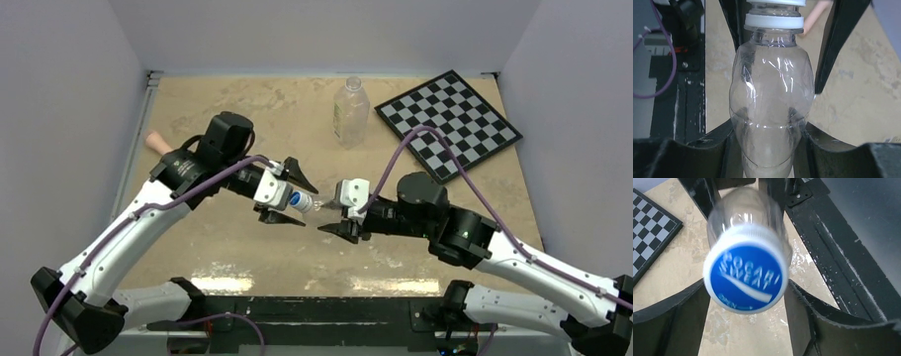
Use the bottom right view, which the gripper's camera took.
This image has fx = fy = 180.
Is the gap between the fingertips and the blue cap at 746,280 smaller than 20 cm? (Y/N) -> Y.
